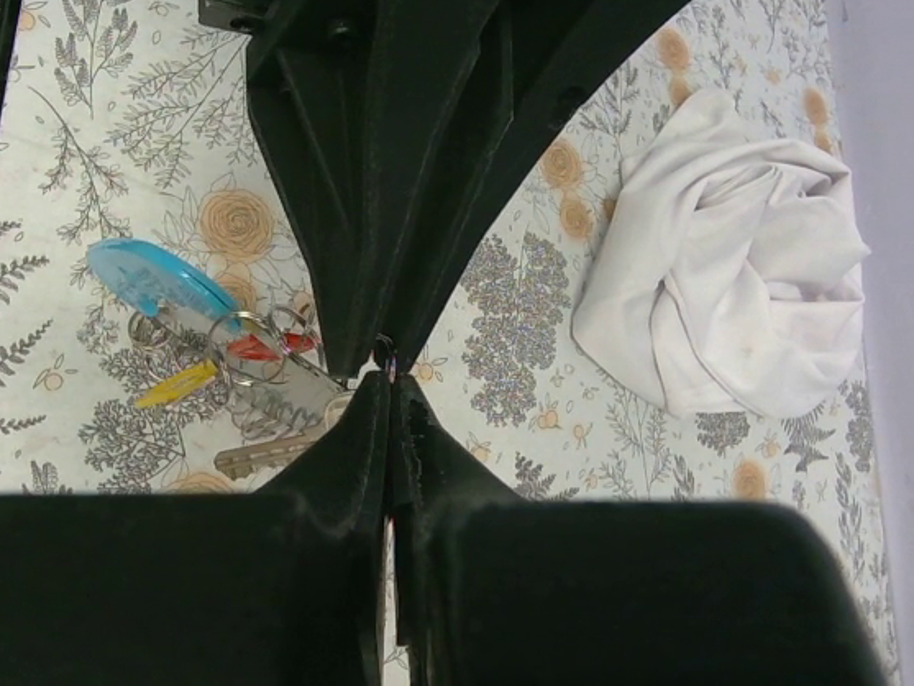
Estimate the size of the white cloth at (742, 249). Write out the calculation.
Actual span ≈ 20.5 cm
Edge pixels: (691, 412), (778, 140)
Apparent span = √((778 − 691)² + (412 − 140)²) = 286 px
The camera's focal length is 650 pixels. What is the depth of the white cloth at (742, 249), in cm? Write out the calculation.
Depth = focal length × actual span / apparent span = 650 × 20.5 / 286 = 46.6 cm
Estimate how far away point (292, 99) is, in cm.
15.8
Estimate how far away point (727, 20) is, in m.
0.57
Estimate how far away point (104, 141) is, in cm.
31.2
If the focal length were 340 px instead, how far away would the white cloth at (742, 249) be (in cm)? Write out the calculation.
Depth = focal length × actual span / apparent span = 340 × 20.5 / 286 = 24.4 cm
